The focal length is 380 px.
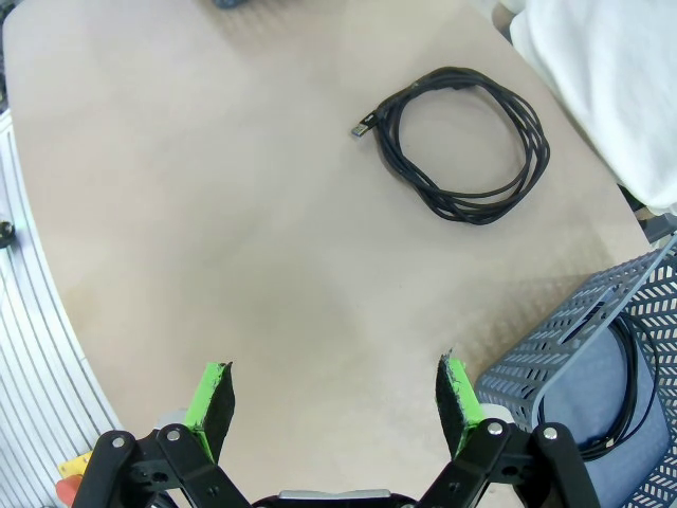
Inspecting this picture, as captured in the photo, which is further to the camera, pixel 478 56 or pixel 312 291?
pixel 478 56

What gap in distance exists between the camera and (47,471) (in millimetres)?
406

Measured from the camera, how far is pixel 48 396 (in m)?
0.430

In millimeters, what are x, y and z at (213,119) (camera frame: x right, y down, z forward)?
(-128, -146, 357)

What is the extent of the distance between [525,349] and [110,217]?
1.346ft

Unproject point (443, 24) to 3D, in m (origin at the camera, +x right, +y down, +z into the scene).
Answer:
(0.129, -0.292, 0.393)

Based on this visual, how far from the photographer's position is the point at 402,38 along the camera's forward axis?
15.15 inches

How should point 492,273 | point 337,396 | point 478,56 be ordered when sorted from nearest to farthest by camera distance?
1. point 337,396
2. point 492,273
3. point 478,56

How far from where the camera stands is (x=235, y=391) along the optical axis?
1.036 feet

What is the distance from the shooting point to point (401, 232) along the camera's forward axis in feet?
1.135

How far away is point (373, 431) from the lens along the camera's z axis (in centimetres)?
31.5

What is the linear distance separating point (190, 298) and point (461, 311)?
24.7cm

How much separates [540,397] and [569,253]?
212mm

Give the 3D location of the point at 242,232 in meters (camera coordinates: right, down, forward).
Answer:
(-0.087, -0.028, 0.339)

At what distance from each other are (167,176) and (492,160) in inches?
12.92

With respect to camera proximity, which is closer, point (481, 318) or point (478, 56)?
point (481, 318)

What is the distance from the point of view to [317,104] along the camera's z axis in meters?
0.364

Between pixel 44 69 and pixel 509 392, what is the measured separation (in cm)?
65.0

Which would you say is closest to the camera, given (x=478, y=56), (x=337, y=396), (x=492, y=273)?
(x=337, y=396)

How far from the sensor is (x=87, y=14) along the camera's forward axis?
14.99 inches

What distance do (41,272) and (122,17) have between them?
1.288 feet

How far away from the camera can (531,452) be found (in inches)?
3.29

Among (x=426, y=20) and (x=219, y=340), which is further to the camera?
(x=426, y=20)
